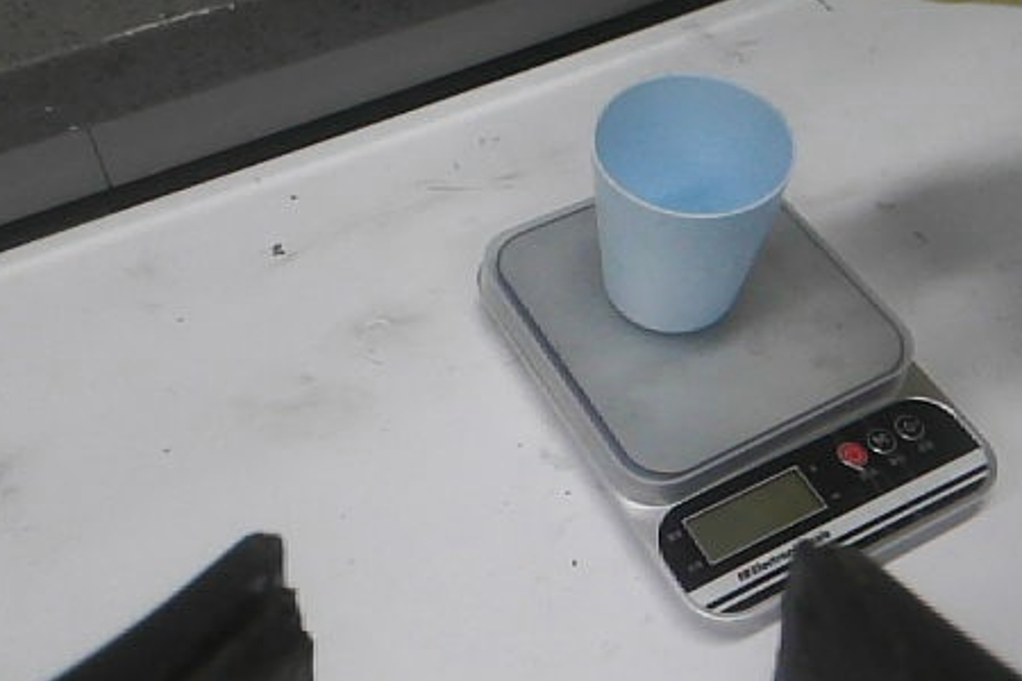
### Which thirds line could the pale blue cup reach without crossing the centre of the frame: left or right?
right

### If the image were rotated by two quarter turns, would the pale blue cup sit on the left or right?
left

